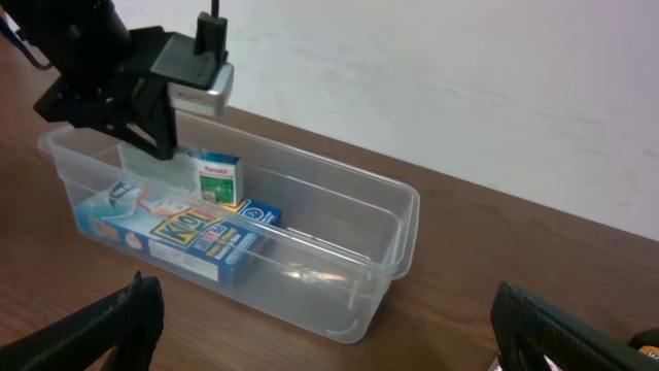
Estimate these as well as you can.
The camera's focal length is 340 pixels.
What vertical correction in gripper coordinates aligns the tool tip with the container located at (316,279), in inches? Down by 3.7 inches.
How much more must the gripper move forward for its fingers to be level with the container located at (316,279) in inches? Approx. 4.8 inches.
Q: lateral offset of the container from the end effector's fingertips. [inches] Left by 0.3 inches.
